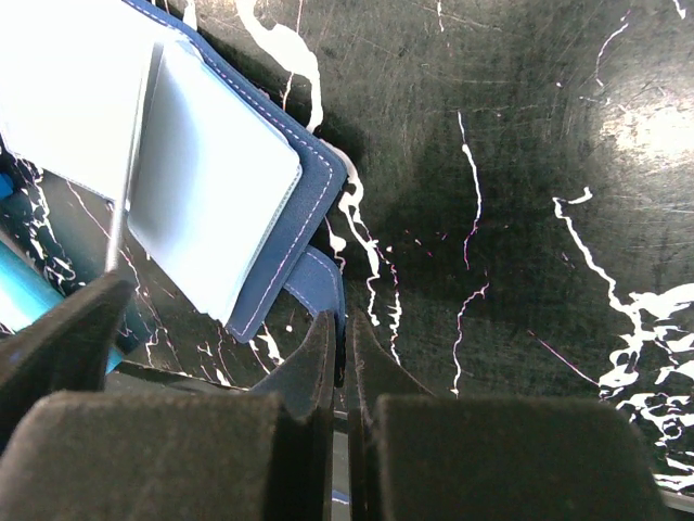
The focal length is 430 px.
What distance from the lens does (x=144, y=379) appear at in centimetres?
30.7

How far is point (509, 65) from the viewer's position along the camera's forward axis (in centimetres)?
11.6

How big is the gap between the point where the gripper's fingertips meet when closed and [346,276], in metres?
0.031

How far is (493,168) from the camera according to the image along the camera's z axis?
13.1 centimetres

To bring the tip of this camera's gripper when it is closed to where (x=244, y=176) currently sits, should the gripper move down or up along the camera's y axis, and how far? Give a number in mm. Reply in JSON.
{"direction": "up", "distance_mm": 52}

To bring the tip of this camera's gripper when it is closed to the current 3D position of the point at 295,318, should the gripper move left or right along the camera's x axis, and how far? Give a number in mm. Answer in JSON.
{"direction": "left", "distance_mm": 23}

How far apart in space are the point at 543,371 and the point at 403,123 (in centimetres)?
10.6

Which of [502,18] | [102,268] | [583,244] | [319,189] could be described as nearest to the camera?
[502,18]

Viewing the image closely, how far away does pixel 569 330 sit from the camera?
0.486ft

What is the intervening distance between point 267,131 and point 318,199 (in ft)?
0.095

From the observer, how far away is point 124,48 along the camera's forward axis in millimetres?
159

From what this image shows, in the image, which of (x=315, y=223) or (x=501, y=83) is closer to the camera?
(x=501, y=83)

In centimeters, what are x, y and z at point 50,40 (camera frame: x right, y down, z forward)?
(-12.2, -9.2, 17.2)

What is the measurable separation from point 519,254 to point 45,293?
0.913ft

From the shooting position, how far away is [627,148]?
4.49 inches

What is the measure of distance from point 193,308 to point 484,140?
6.83 inches

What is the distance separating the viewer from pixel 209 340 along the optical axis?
0.789 feet

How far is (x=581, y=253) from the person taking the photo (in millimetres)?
133

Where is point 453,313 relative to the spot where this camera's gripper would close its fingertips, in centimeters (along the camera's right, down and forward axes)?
(4.2, -0.1, 1.5)

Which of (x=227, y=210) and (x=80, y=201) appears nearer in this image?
(x=227, y=210)

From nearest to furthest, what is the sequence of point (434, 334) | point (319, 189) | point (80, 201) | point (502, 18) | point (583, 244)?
1. point (502, 18)
2. point (583, 244)
3. point (319, 189)
4. point (434, 334)
5. point (80, 201)

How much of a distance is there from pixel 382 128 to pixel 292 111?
33mm

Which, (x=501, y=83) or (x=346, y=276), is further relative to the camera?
(x=346, y=276)

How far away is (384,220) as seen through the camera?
156 millimetres

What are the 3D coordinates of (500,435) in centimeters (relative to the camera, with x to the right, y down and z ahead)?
(1.1, 1.3, 3.2)

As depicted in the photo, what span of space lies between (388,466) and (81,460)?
0.023 m

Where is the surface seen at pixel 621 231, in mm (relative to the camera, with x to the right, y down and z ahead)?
(82, -10, 125)
